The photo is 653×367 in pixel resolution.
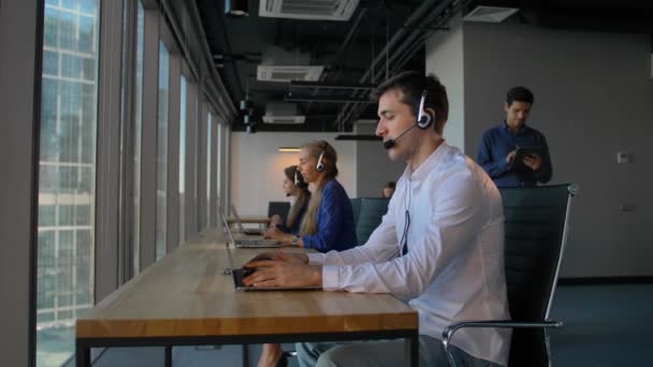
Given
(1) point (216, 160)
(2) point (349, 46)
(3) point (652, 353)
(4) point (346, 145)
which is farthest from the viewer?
(4) point (346, 145)

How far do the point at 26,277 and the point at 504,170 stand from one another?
2.52 meters

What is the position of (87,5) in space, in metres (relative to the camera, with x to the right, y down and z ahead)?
(-1.52, -1.13, 3.37)

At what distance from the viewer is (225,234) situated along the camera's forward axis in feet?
10.0

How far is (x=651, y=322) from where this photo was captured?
14.5ft

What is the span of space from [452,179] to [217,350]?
9.18 ft

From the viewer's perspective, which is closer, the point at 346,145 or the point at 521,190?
the point at 521,190

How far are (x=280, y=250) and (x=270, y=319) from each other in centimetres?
131

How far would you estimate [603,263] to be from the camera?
253 inches

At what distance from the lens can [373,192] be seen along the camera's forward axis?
13734 millimetres

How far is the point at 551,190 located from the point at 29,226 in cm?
194

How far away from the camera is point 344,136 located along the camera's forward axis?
1123cm

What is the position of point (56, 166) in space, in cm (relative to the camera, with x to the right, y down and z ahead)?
(-144, -9, 282)

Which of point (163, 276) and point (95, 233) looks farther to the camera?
point (95, 233)

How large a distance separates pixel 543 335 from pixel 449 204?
18.1 inches

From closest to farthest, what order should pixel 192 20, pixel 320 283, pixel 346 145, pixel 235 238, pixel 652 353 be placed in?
pixel 320 283, pixel 235 238, pixel 652 353, pixel 192 20, pixel 346 145

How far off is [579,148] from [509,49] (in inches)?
57.4

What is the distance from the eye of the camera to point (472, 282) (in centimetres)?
143

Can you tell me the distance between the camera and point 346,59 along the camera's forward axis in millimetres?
9578

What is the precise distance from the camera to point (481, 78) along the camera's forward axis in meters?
6.10

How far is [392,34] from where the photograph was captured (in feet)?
27.1

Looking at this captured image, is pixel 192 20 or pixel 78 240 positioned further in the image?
pixel 192 20

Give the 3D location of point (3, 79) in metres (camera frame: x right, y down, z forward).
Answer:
(-1.22, -0.39, 2.01)
